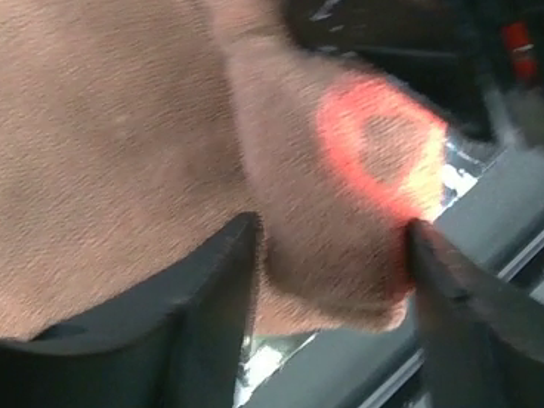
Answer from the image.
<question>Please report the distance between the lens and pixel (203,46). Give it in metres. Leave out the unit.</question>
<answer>0.169</answer>
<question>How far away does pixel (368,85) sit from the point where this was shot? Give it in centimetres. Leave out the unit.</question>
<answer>12.7</answer>
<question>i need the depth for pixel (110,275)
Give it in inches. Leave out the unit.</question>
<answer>7.1</answer>
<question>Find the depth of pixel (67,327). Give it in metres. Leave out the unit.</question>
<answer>0.082</answer>
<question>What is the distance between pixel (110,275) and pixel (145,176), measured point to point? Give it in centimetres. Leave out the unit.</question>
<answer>3.2</answer>
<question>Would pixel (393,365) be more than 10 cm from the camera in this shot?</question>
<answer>Yes</answer>
